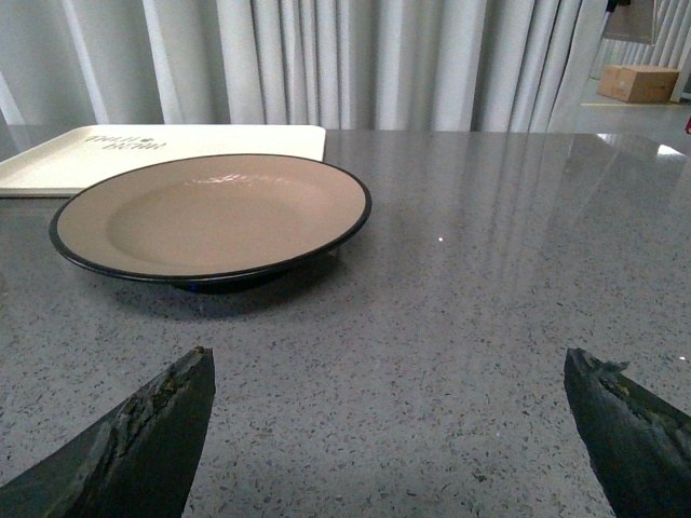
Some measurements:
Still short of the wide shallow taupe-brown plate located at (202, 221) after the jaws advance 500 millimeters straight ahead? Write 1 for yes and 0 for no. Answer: 0
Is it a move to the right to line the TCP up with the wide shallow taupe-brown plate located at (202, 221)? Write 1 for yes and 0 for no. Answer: 0
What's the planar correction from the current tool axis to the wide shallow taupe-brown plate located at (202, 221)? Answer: left 128 millimeters, down 79 millimeters
